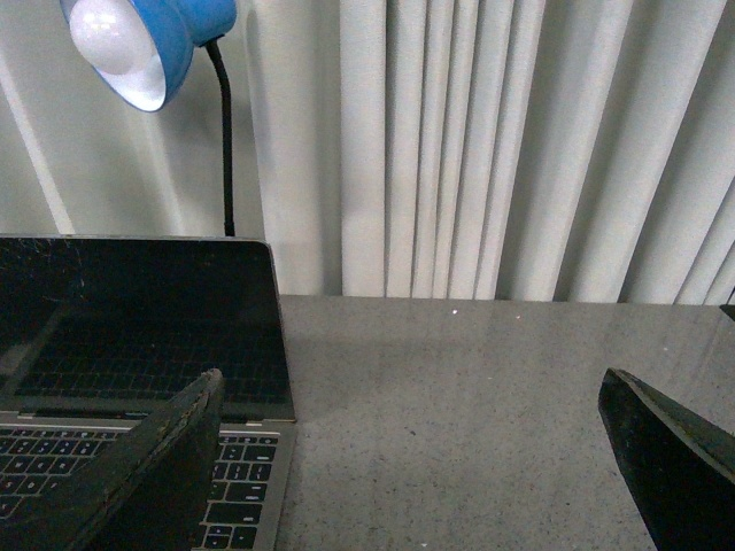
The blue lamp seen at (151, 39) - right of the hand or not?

no

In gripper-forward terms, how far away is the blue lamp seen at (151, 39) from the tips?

Close to 317 mm.

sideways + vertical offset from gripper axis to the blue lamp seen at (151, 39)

The gripper should go 175 mm left and 56 mm up.

